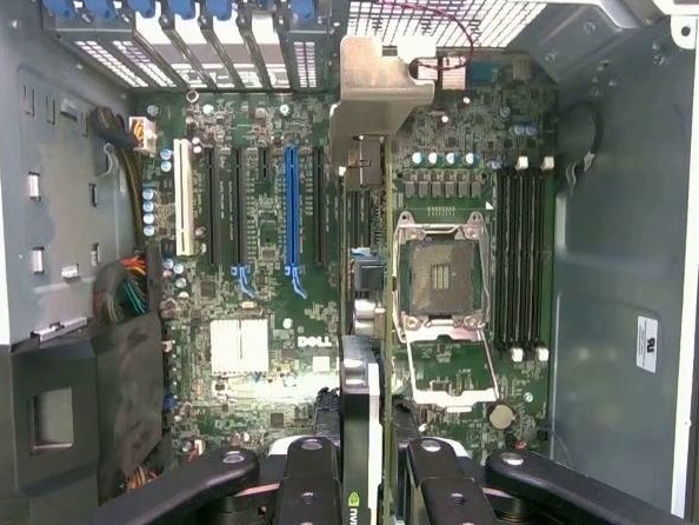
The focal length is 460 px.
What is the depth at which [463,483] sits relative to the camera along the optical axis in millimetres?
87

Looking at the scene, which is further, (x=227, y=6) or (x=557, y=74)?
(x=557, y=74)

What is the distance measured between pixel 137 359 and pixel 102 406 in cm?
4.7

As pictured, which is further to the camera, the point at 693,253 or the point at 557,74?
the point at 557,74

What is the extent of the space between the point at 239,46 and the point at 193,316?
0.653ft

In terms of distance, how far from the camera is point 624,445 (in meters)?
0.278

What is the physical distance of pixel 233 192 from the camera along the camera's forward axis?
354 mm

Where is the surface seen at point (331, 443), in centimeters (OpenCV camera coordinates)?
(-0.4, 4.2, 10.8)

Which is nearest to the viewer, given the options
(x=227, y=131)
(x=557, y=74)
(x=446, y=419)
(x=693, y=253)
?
(x=693, y=253)

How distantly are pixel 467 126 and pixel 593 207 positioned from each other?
110 mm

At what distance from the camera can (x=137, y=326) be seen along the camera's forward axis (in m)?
0.299

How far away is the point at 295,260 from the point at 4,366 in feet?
0.643

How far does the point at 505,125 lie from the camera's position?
0.364 metres

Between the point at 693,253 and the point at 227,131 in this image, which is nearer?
the point at 693,253

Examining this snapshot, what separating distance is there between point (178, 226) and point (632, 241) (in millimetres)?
303

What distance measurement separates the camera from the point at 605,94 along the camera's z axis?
0.303 m

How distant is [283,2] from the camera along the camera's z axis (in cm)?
24.2

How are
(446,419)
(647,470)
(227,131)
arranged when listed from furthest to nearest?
1. (446,419)
2. (227,131)
3. (647,470)

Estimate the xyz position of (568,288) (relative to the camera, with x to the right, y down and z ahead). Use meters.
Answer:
(0.166, 0.020, 0.353)

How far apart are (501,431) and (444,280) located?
13.5 cm

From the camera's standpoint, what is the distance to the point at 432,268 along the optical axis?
36.6cm

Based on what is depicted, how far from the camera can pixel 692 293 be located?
0.225 m

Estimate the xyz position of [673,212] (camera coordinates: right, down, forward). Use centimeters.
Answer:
(16.3, -2.5, 23.5)
